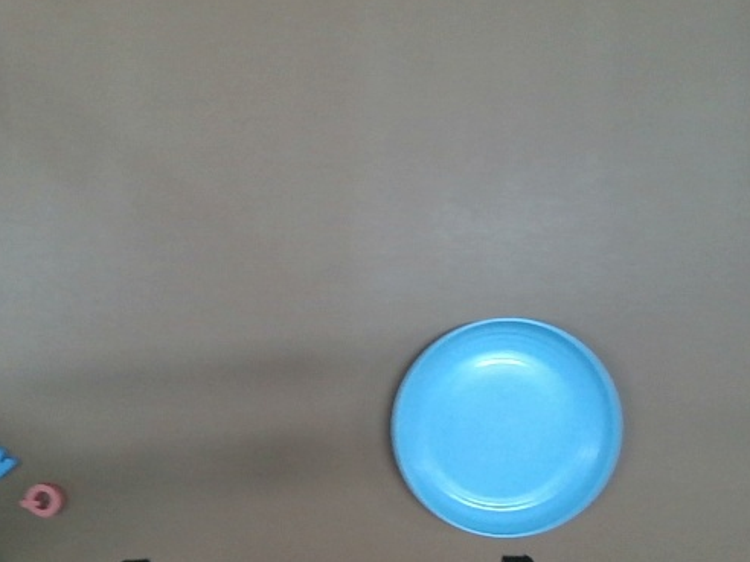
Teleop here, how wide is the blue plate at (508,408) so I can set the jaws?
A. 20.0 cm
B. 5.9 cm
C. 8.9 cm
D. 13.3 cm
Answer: A.
